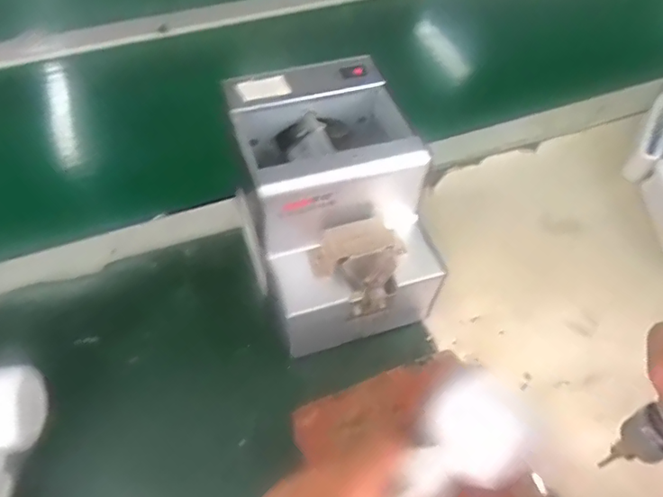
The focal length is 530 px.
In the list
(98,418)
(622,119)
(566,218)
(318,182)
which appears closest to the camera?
(318,182)

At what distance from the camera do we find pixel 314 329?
41.2 cm

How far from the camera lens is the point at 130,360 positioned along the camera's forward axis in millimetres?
412

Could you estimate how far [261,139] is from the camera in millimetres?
406

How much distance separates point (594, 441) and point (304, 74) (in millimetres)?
351

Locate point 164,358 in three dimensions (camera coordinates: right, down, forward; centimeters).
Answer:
(-13.1, 8.7, 41.3)

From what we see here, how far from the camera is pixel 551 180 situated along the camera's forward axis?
53.2 centimetres

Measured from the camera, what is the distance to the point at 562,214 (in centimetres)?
51.5

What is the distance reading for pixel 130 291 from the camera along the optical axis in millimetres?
426

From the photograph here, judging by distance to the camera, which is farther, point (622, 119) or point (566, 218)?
point (622, 119)

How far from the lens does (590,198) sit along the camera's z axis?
0.528 meters

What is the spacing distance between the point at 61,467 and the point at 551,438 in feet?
1.179

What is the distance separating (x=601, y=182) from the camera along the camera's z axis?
54.3cm

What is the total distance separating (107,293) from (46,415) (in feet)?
0.322

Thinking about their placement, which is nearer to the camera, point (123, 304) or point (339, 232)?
point (339, 232)

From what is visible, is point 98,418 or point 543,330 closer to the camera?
point 98,418

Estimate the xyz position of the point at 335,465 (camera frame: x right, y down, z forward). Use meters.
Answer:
(0.002, 0.119, 0.288)

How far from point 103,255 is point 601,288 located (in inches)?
17.51

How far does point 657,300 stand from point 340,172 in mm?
319

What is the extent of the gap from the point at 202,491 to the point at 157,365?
0.099m

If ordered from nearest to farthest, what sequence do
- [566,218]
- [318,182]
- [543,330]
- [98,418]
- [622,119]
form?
1. [318,182]
2. [98,418]
3. [543,330]
4. [566,218]
5. [622,119]

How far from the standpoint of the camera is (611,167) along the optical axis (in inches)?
22.03

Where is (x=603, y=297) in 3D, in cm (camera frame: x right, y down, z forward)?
(24.3, 4.4, 47.1)
